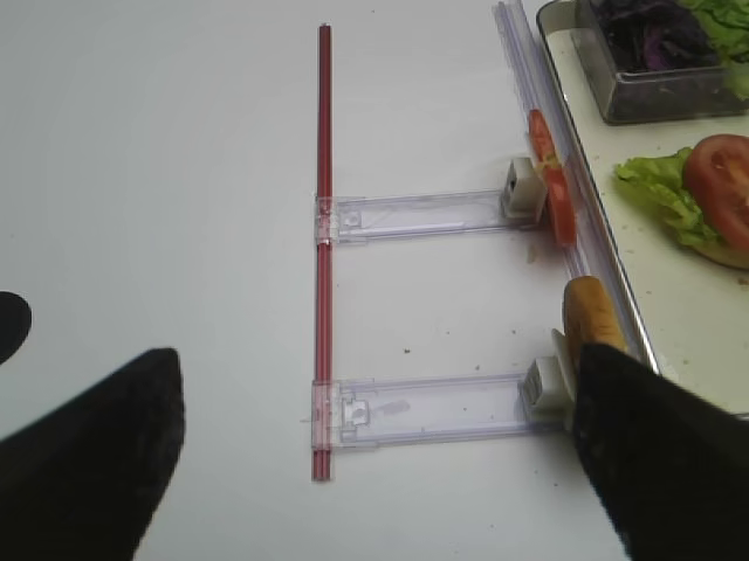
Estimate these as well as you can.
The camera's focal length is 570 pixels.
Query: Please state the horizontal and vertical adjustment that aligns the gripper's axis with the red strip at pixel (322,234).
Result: left 3.3 centimetres, then down 5.1 centimetres
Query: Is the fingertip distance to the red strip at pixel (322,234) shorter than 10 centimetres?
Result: no
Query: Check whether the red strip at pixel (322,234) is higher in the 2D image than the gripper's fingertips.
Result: yes
